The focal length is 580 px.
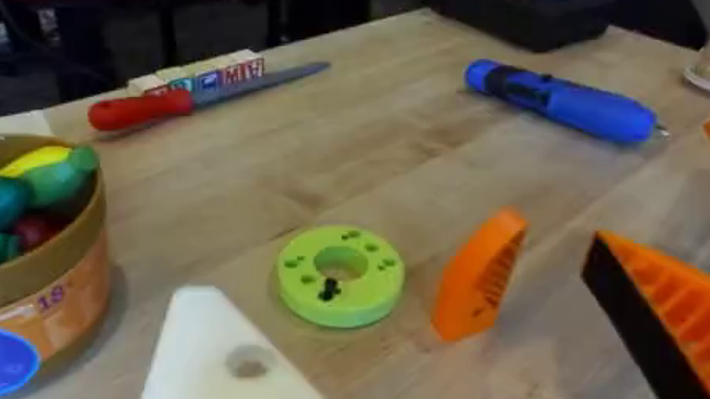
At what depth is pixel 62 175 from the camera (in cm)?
32.2

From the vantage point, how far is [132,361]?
0.339m

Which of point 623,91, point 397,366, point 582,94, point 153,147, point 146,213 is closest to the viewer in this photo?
point 397,366

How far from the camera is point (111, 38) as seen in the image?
3.010 meters

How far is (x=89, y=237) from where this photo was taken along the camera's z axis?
0.987 ft

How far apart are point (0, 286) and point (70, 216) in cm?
8.6

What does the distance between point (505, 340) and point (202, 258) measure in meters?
0.220

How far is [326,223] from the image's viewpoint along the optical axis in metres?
0.467

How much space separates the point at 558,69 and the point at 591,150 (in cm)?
21.3

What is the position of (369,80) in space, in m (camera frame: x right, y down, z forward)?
(0.017, -0.143, 0.704)

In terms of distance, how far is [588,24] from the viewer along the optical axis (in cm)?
85.9

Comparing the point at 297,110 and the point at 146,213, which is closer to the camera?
the point at 146,213

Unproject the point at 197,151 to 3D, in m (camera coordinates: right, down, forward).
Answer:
(-0.149, -0.045, 0.540)

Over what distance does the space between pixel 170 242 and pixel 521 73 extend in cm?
43.1

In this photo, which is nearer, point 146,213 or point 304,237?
point 304,237

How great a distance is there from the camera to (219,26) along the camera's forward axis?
3193mm

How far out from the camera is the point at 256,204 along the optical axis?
18.94 inches
